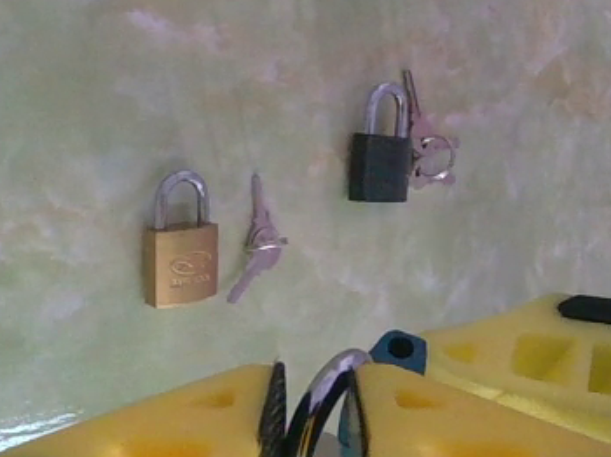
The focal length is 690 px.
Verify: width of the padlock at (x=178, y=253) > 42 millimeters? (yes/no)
No
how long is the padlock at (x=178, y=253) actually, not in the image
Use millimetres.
42 millimeters
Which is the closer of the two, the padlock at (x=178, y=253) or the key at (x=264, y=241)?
The padlock
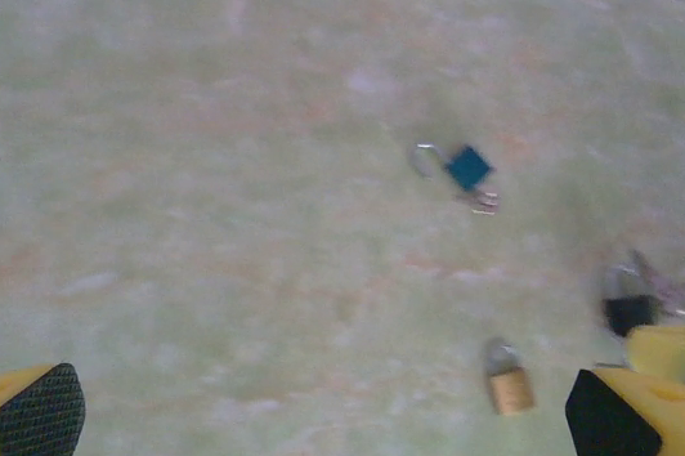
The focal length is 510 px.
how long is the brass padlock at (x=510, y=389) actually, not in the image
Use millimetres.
48 millimeters
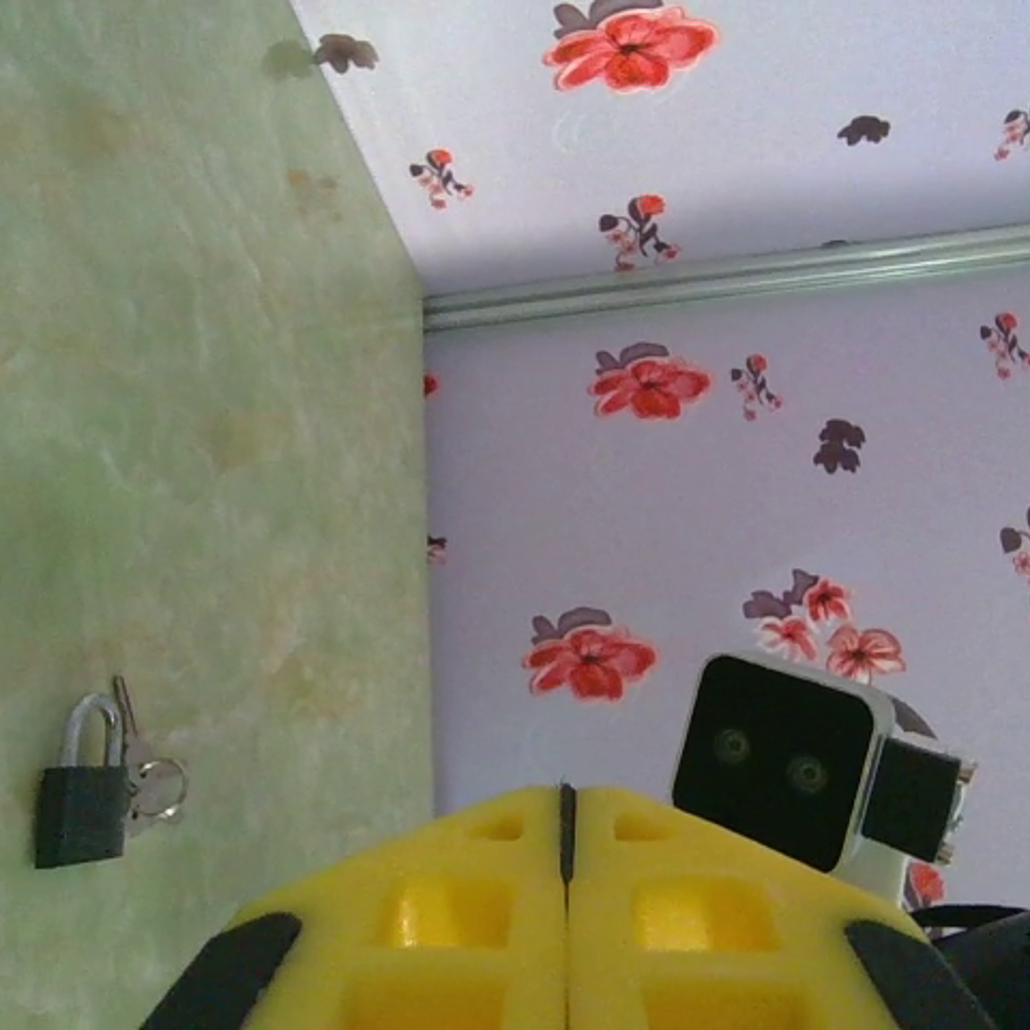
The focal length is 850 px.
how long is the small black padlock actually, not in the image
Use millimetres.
47 millimeters
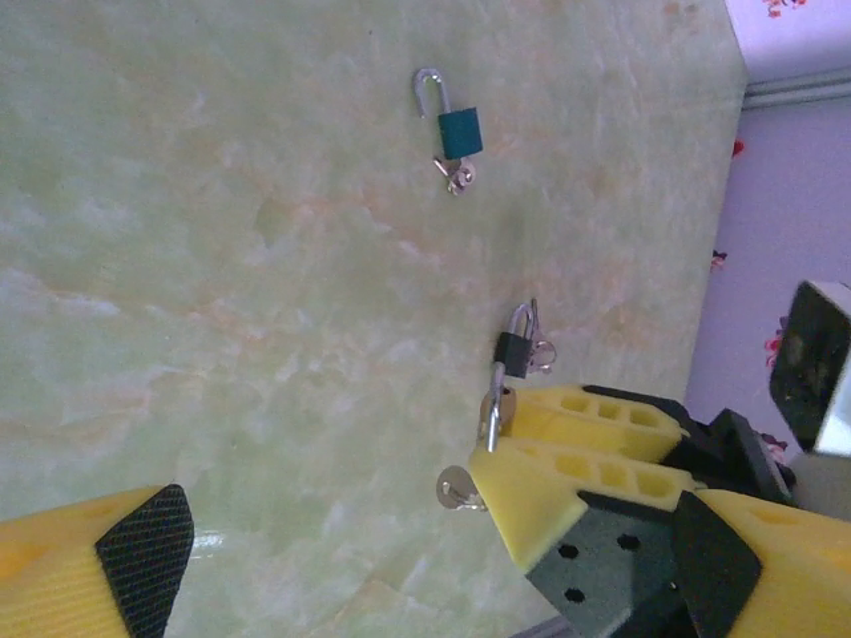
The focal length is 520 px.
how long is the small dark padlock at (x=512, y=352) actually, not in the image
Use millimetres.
51 millimeters
